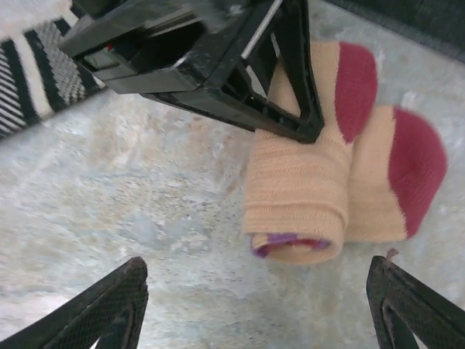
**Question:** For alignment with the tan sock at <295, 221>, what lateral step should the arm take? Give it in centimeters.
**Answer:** right: 1.6

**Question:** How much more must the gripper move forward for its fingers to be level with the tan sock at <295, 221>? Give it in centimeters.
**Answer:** 3.3

